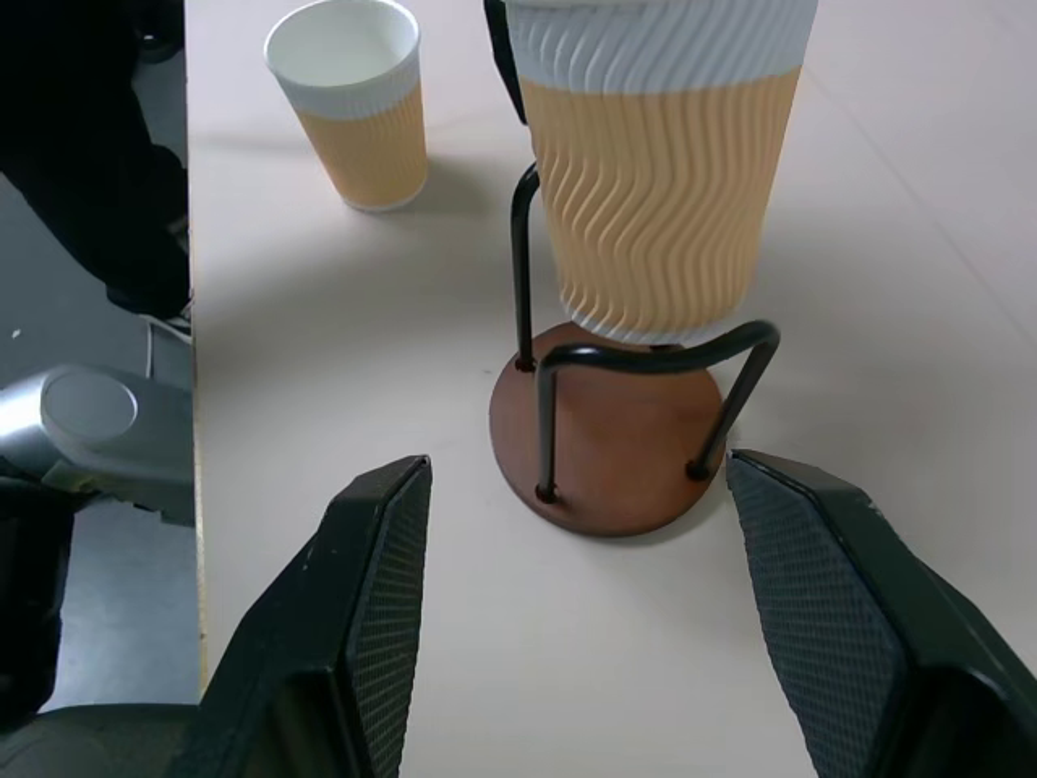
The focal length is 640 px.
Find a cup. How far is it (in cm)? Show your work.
Location: (341, 55)
Edges: (294, 109), (420, 101)
Apparent size = √((420 - 294)² + (109 - 101)²) = 126 px
Physical size ≈ 6.0 cm
Depth = focal length × physical size / apparent size = 640 × 6.0 / 126 = 30.5 cm
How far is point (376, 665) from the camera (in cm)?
6.8
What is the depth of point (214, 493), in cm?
28.1
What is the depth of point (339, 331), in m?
0.32
